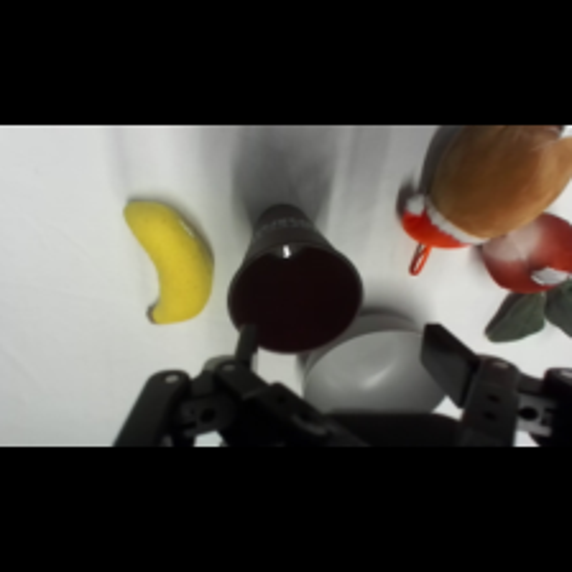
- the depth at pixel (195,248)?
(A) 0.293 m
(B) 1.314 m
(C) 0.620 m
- (A)
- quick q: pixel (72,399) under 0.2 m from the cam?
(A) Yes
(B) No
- (B)
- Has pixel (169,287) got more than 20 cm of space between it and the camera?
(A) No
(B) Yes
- (B)
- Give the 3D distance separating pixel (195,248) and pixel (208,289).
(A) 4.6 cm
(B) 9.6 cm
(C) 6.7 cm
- (A)
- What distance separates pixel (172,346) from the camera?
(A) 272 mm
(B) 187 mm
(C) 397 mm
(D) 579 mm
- (C)
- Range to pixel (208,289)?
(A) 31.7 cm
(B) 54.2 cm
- (A)
